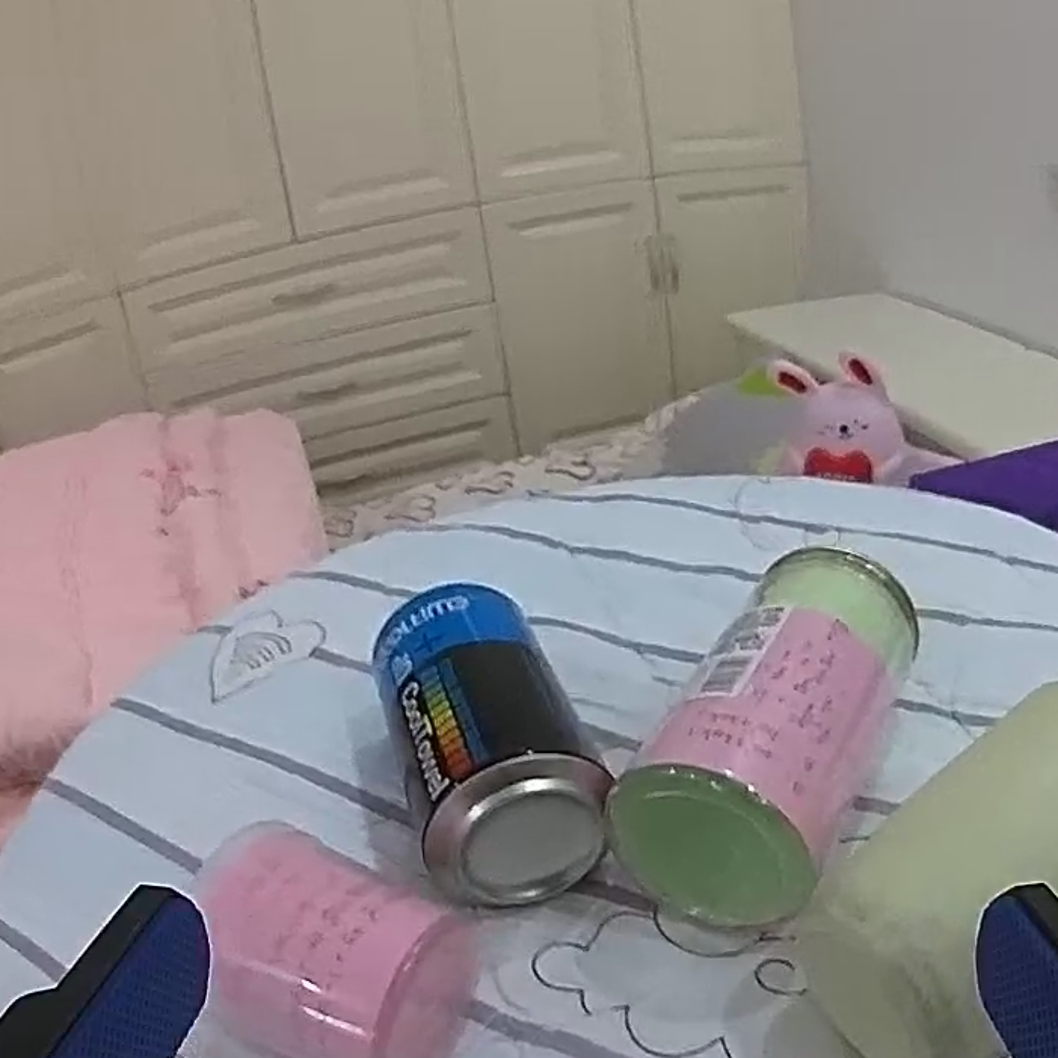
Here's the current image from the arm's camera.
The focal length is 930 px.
In reality, the blue-capped can is 0.057 m wide.
Of the small pink container located at (343, 969) and the blue-capped can, the one sitting further away is the blue-capped can.
